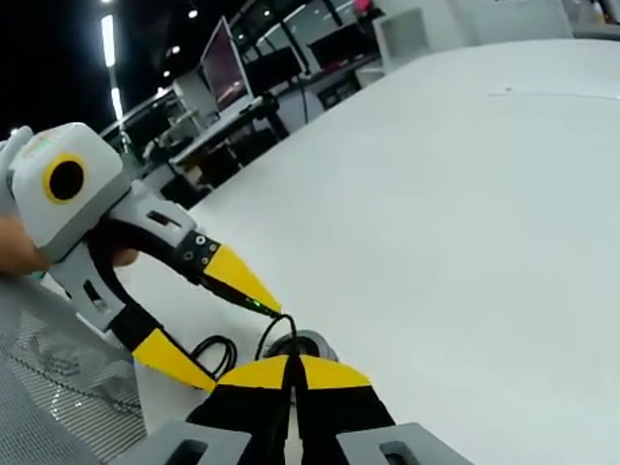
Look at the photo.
* **the spot at pixel (x=373, y=67) depth (from camera):** 1.65 meters.
* **the spot at pixel (x=422, y=198) depth (from camera):** 0.23 meters.
* **the spot at pixel (x=500, y=276) depth (from camera):** 0.14 meters.
* **the spot at pixel (x=444, y=38) depth (from camera):** 1.56 meters.
